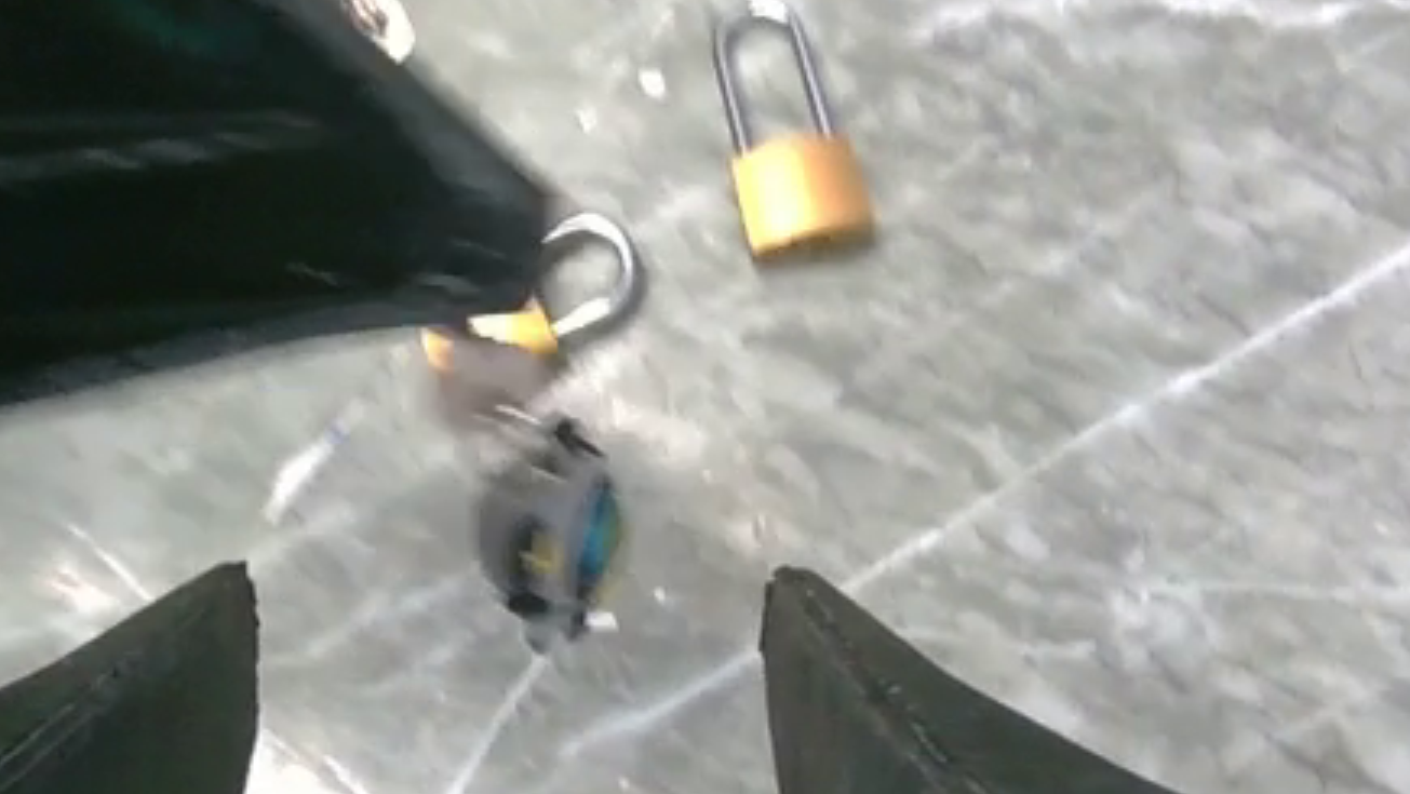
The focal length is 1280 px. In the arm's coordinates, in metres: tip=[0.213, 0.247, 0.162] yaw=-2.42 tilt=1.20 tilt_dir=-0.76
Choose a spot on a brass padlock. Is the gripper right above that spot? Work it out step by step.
Brass padlock: pixel (802, 192)
Where the gripper would land: (693, 721)
Error right in the picture ~ 0.032 m
Error up in the picture ~ 0.124 m
Picture right, in the arm's axes = (cos(yaw), sin(yaw)) = (cos(-2.42), sin(-2.42)) = (-0.751, -0.661)
Picture up, in the arm's axes = (-sin(yaw), cos(yaw)) = (0.661, -0.751)
Move = error right * picture right + error up * picture up = 0.032 * (-0.751, -0.661) + 0.124 * (0.661, -0.751) = (0.058, -0.114) m
New position = tip + move = (0.213, 0.247) + (0.058, -0.114) = (0.271, 0.133) m
Distance to move = sqrt(0.058**2 + (-0.114)**2) = 0.128 m
Lined up (within 0.02 m)? 0.128 >= 0.02, so no
